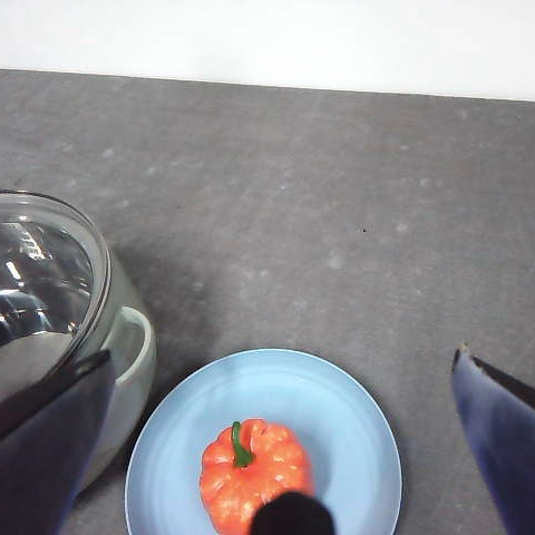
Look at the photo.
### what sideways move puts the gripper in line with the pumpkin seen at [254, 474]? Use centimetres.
1.9 centimetres left

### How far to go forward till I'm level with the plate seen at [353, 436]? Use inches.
Approximately 8.2 inches

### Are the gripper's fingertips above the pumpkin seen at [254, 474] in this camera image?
Yes

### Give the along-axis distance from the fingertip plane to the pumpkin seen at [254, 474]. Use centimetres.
Approximately 14.6 centimetres

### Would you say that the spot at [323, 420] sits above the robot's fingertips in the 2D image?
No

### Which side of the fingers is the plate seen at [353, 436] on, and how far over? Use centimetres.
5.6 centimetres right

